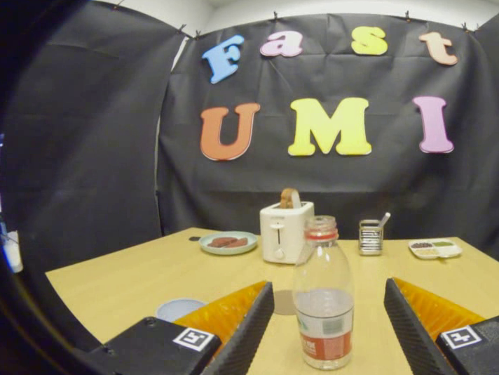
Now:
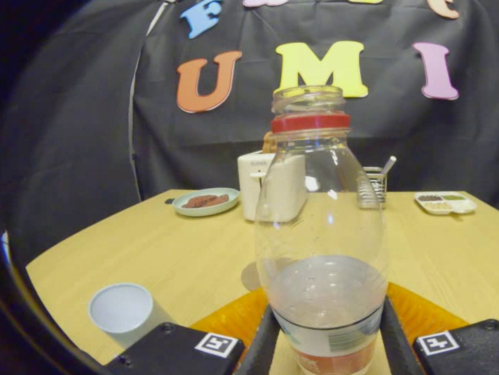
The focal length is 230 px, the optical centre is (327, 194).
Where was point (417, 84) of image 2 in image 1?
[415, 140]
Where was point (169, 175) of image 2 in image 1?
[191, 215]
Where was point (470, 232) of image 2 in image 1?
[452, 273]
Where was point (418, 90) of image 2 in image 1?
[417, 145]
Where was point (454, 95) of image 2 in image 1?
[449, 148]
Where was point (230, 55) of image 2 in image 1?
[249, 107]
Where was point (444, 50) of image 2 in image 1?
[442, 102]
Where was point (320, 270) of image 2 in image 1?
[316, 289]
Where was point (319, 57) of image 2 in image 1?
[329, 114]
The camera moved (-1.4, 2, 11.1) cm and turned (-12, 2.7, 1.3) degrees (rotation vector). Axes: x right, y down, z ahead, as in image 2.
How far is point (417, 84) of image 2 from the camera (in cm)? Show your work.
Same point in image 1: (415, 140)
Lens distortion: too large to triangulate
Depth by eye: about 71.9 cm
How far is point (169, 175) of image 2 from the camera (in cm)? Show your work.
Same point in image 1: (191, 215)
Lens distortion: too large to triangulate
Depth by eye: about 87.6 cm
